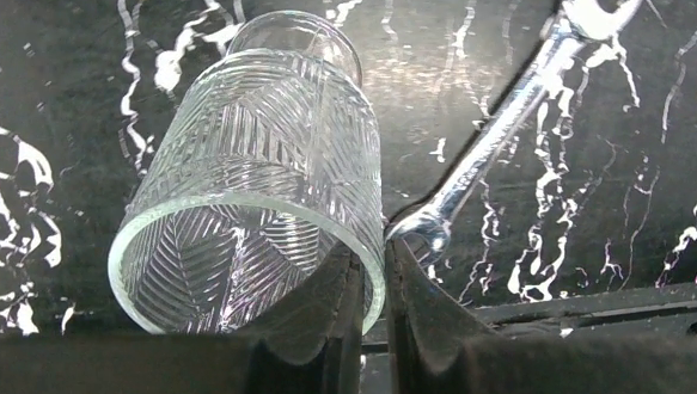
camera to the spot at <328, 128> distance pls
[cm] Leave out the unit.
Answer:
13.8
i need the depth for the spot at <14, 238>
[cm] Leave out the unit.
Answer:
30.3
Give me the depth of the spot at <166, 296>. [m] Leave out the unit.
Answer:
0.145
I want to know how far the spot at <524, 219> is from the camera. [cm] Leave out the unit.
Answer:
35.2
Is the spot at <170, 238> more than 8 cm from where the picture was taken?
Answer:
Yes
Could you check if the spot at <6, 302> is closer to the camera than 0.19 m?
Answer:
No
